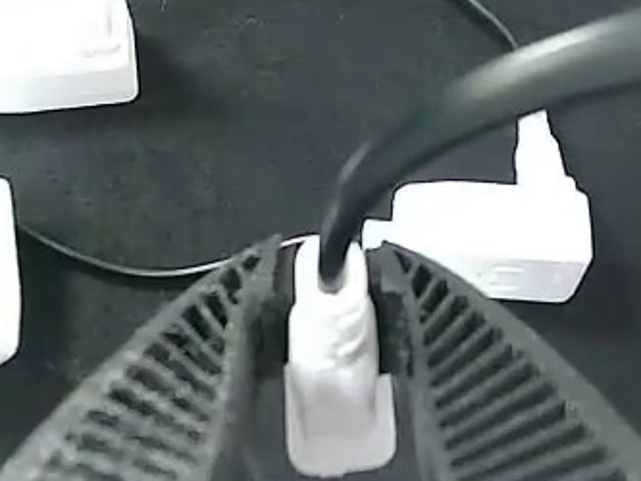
Q1. How much is the distance from the small white plug seen at (333, 381) to the white socket block seen at (489, 233)? No need to be exact. Answer in a sentence.
A1. From the small white plug seen at (333, 381) to the white socket block seen at (489, 233) it is 97 mm.

Q2. How much is the distance from the spot at pixel (528, 466) to the spot at pixel (393, 328)? No need to be exact. Answer in a sentence.
A2. From the spot at pixel (528, 466) to the spot at pixel (393, 328) it is 35 mm.

Q3. How much is the distance from the spot at pixel (486, 187) to the spot at pixel (93, 266)? No need to be exact. Answer in a sentence.
A3. From the spot at pixel (486, 187) to the spot at pixel (93, 266) it is 105 mm.

Q4. How much is the distance from the spot at pixel (289, 470) to the spot at pixel (147, 204)? No need to be exact. Answer in a sentence.
A4. From the spot at pixel (289, 470) to the spot at pixel (147, 204) it is 82 mm.

Q5. Which is closer: the small white plug seen at (333, 381), the white socket block seen at (489, 233)? Answer in a sentence.
A5. In the comparison between the small white plug seen at (333, 381) and the white socket block seen at (489, 233), the closer to the camera is the small white plug.

